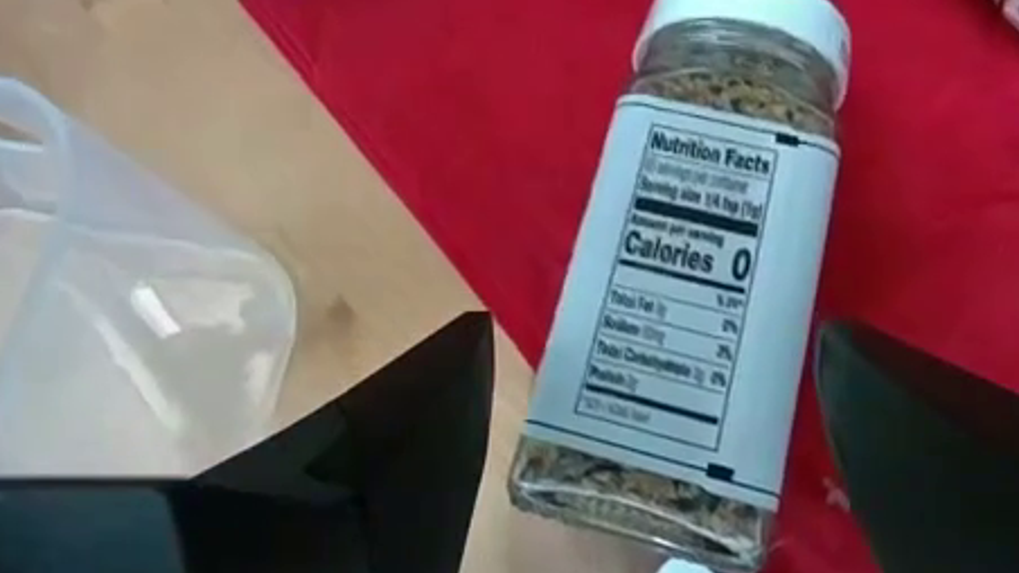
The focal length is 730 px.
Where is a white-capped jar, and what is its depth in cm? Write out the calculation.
Position in the image: (684, 258)
Endpoints: (579, 228), (814, 291)
Span in pixels = sqrt((814 - 579)^2 + (291 - 228)^2) = 243 px
Real span ≈ 4.1 cm
Depth = focal length * real span / span in pixels = 730 * 4.1 / 243 = 12.3 cm
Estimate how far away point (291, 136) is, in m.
0.205
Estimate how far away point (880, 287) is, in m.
0.152
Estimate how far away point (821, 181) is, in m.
0.129
